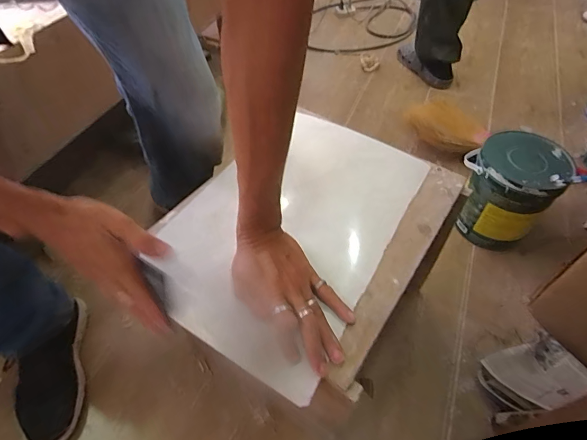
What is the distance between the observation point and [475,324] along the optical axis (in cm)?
76.0

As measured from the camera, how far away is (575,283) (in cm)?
68.3

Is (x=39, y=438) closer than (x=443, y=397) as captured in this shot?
Yes

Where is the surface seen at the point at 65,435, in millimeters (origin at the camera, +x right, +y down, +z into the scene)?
(-367, 347, 606)

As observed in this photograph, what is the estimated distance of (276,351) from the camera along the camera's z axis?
1.253ft

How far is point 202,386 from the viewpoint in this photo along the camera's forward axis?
664mm

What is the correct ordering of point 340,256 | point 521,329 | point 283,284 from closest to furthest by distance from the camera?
point 283,284, point 340,256, point 521,329

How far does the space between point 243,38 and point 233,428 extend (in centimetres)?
59.4

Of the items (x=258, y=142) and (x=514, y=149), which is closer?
(x=258, y=142)

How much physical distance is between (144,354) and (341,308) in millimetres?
457

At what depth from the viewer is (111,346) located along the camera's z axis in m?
0.696

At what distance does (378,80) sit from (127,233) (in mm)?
1154

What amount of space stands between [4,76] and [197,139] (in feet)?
1.232

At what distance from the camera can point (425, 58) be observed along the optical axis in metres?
1.221

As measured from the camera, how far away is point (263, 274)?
1.299 feet

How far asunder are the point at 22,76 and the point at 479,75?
1.398 m

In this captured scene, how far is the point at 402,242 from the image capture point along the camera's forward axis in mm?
473

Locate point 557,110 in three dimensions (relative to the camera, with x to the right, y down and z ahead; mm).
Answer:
(844, -351, 1189)

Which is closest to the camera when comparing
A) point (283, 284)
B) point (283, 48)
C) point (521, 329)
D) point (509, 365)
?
point (283, 48)

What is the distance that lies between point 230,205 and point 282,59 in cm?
25.6

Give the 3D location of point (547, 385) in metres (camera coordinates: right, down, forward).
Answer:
(0.439, 0.288, 0.645)

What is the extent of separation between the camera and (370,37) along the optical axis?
4.856 feet
